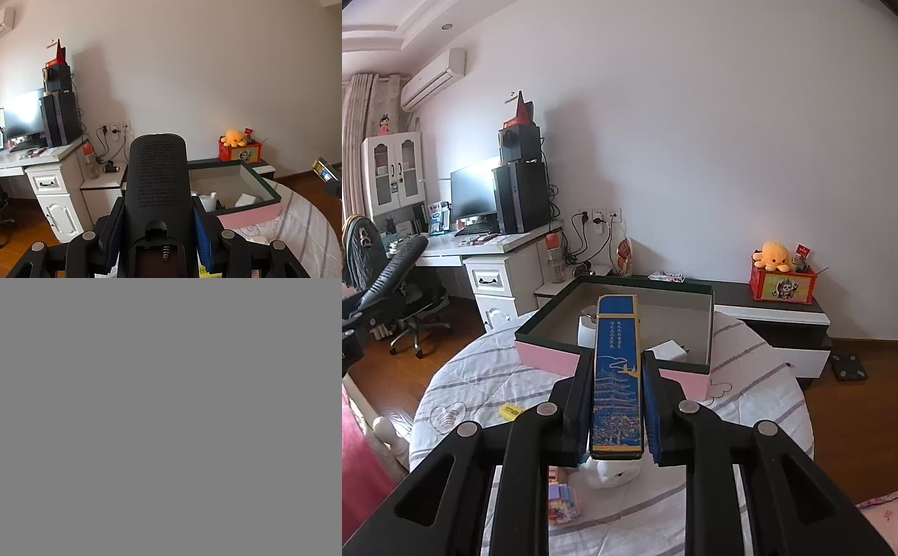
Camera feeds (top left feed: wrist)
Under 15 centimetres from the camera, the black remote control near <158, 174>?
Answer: Yes
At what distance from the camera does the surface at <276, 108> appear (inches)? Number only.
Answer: 58.8
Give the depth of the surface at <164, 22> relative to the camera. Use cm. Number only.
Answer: 123.1
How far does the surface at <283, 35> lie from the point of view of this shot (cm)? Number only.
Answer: 133.0
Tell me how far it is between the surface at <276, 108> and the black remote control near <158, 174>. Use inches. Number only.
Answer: 69.3
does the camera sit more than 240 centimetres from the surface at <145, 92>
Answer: No
